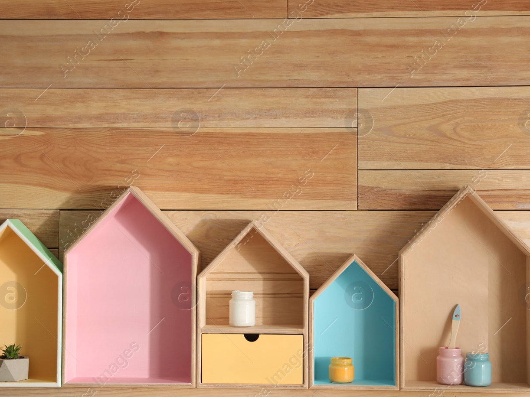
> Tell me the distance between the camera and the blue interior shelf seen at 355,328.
134 cm
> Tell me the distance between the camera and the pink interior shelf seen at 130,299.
135 cm
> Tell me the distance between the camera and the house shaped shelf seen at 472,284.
134 cm
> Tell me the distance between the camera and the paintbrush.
133 cm
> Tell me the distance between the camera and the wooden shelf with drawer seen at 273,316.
136 cm
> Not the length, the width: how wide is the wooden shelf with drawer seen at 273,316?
20 cm
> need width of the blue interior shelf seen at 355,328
16 cm
